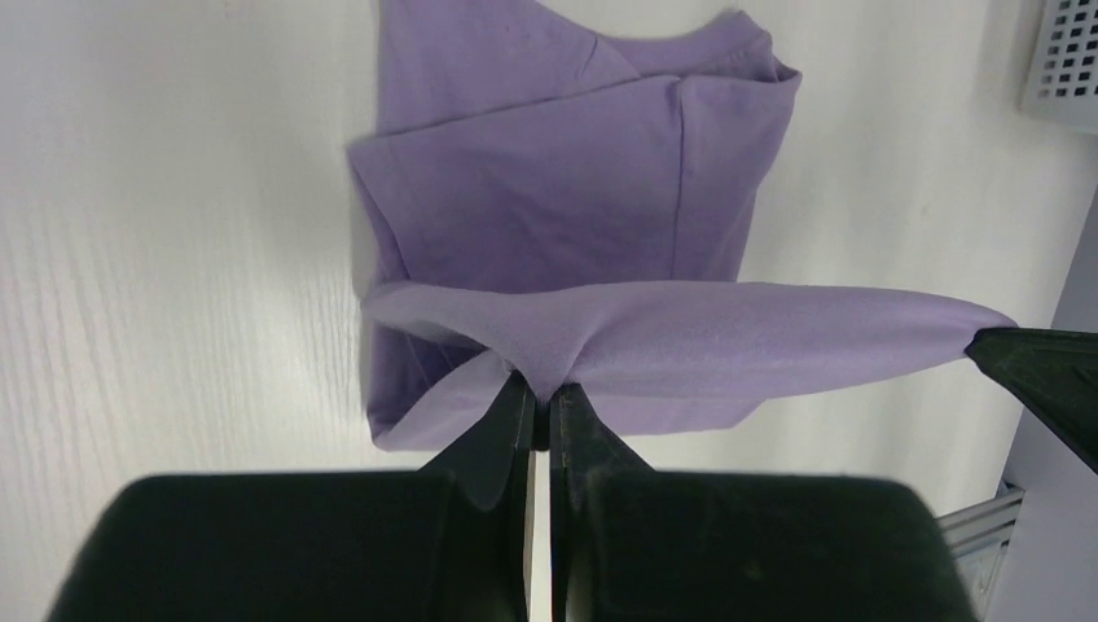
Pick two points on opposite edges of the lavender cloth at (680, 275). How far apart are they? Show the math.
Physical size ≈ 25.6 cm
Edges: (665, 40), (690, 430)
Size in the image = √((690 - 665)² + (430 - 40)²) = 391 px
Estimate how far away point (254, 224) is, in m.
0.255
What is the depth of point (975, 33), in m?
0.421
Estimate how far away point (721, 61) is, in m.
0.334
